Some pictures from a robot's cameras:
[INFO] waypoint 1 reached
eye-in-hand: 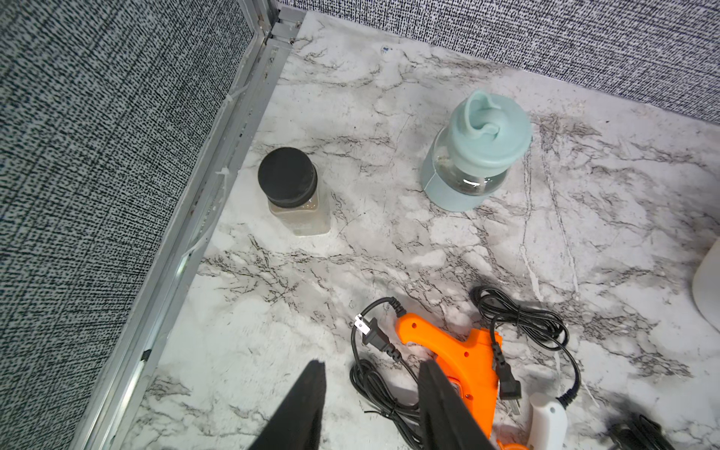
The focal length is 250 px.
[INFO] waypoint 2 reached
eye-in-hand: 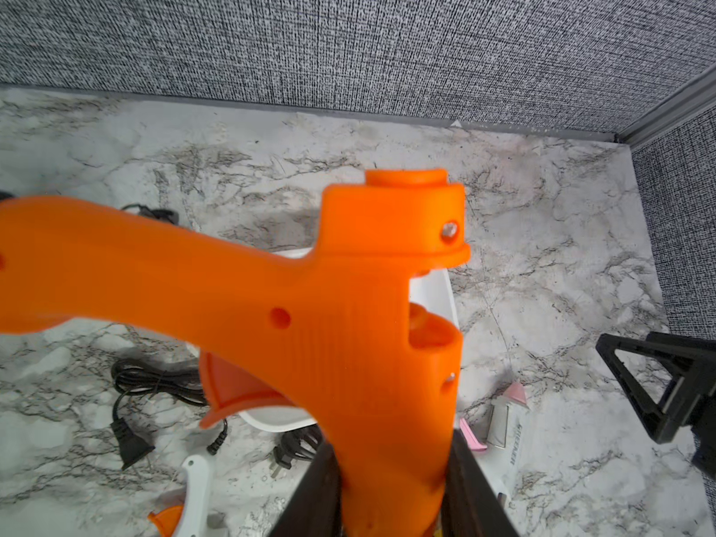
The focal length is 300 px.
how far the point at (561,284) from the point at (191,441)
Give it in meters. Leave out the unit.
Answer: 0.518
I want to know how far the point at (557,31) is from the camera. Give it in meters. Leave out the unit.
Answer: 0.356
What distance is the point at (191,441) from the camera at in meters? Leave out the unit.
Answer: 0.333
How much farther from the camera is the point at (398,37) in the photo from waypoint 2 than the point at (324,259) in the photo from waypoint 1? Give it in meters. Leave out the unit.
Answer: 0.077
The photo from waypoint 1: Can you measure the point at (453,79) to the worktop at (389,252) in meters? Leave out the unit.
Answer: 0.242
